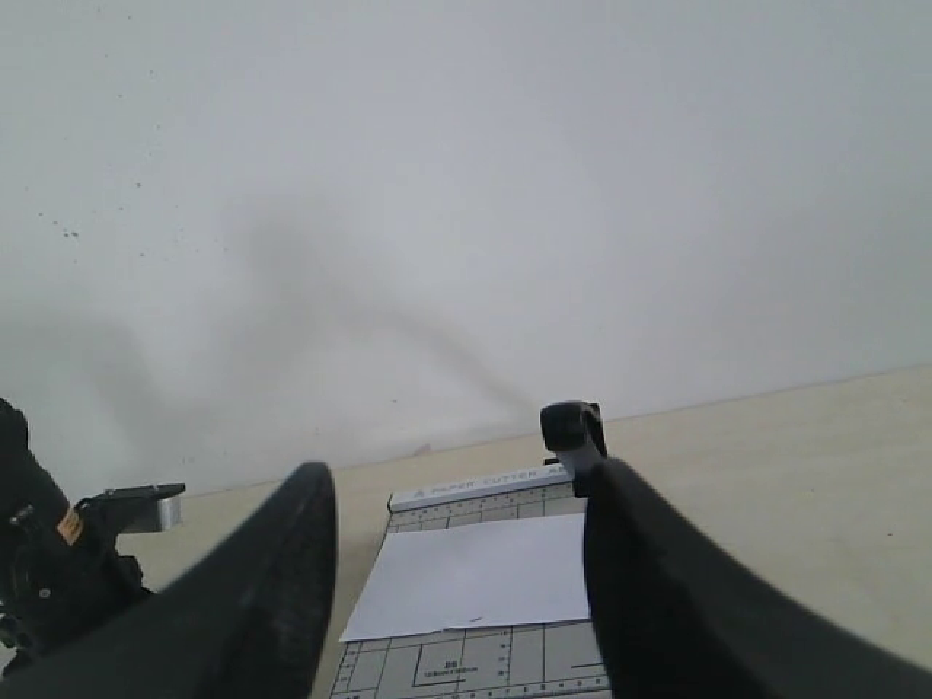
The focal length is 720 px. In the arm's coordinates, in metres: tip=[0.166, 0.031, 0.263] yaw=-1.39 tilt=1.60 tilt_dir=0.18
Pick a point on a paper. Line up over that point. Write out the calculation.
Paper: pixel (492, 574)
Spot straight below the gripper: below the picture
Error right in the picture ~ -0.049 m
Error up in the picture ~ 0.315 m
Picture right, in the arm's axes = (cos(yaw), sin(yaw)) = (cos(-1.39), sin(-1.39)) = (0.180, -0.984)
Picture up, in the arm's axes = (-sin(yaw), cos(yaw)) = (0.984, 0.180)
Move = error right * picture right + error up * picture up = -0.049 * (0.180, -0.984) + 0.315 * (0.984, 0.180) = (0.301, 0.105) m
Goal = tip + move = (0.166, 0.031) + (0.301, 0.105) = (0.467, 0.136) m
Distance to move = sqrt(0.301**2 + 0.105**2) = 0.319 m
Lined up before the move (within 0.02 m)? 0.319 >= 0.02, so no
